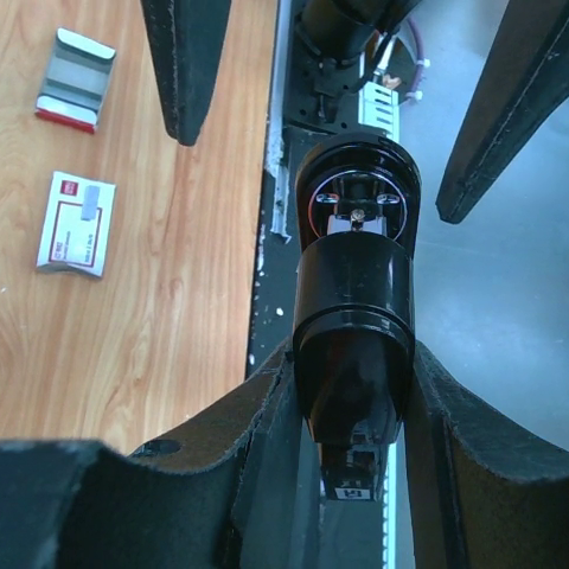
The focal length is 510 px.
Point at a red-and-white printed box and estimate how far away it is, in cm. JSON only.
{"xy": [78, 208], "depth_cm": 34.3}
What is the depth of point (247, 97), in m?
0.437
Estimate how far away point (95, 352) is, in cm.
33.9
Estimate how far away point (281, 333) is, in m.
0.403
